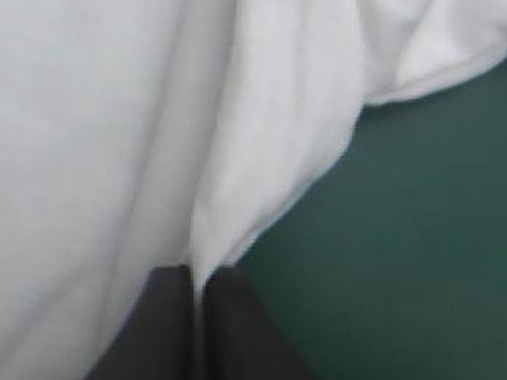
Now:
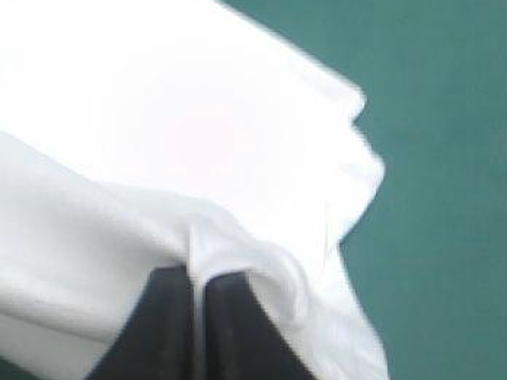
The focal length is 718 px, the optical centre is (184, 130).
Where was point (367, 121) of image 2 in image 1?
out of view
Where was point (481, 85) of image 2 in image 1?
out of view
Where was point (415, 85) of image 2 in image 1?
out of view
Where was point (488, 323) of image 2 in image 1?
out of view
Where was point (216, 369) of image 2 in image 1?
on the gripper
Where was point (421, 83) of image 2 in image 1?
out of view
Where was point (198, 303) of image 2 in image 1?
on the gripper
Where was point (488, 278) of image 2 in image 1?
out of view
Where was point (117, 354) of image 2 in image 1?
on the gripper
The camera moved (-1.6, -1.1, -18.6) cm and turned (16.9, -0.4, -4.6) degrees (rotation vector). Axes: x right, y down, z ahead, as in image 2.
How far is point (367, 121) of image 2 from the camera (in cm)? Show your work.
In image 1: out of view, so can't triangulate
Estimated depth ≈ 36.1 cm
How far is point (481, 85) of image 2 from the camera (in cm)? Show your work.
In image 1: out of view, so can't triangulate
Estimated depth ≈ 37.0 cm
